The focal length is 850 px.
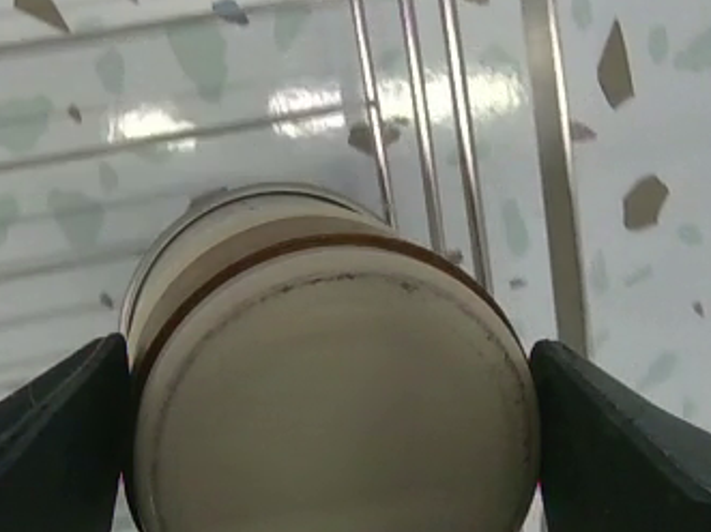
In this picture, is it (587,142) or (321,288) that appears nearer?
(321,288)

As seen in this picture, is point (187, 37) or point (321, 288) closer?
point (321, 288)

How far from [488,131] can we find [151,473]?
176 mm

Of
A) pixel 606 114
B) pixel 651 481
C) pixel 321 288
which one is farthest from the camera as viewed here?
pixel 606 114

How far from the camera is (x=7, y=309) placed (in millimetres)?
252

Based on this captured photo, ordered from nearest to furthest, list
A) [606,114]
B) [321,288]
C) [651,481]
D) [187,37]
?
[651,481]
[321,288]
[187,37]
[606,114]

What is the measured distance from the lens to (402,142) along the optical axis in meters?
0.262

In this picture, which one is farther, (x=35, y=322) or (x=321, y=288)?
(x=35, y=322)

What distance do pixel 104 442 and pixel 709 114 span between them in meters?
0.226

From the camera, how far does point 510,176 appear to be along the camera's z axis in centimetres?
26.9

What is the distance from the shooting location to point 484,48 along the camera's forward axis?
10.26 inches

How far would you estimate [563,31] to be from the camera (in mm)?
263

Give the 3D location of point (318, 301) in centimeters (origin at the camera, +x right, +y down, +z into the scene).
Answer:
(-0.5, 0.5, 12.0)

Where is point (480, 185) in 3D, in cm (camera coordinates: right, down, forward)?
(3.9, -2.5, 26.8)

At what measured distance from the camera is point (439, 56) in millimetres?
259

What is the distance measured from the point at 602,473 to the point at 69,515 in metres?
0.071

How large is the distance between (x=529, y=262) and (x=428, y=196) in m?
0.040

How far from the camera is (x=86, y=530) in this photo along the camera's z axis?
4.78 inches

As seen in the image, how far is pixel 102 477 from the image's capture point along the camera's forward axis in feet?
0.421

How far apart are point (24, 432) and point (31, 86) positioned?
16.8 cm

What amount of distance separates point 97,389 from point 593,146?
7.62 inches

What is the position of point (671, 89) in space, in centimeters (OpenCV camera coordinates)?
(10.1, -5.7, 27.2)

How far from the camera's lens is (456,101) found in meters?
0.262
